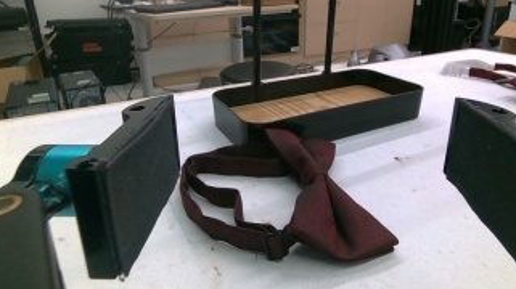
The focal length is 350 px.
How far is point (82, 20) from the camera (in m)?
2.48
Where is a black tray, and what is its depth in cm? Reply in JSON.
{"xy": [336, 122], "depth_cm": 30.2}
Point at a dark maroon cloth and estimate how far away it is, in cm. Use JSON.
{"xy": [331, 223], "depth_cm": 18.2}
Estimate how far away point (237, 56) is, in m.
2.14
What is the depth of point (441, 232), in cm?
19.7
